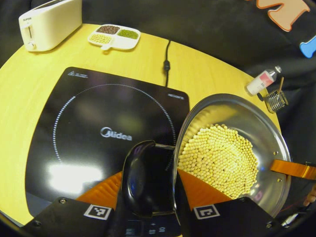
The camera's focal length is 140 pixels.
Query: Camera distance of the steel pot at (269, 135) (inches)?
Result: 8.1 in or so.
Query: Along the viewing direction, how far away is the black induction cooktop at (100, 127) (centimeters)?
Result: 20.3 cm, roughly.
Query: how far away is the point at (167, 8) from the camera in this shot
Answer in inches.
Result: It's 12.3 in away.
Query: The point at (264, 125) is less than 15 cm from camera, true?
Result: No.
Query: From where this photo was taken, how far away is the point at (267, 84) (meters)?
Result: Around 0.397 m.
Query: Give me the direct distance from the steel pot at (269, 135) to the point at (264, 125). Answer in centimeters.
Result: 2.8 cm
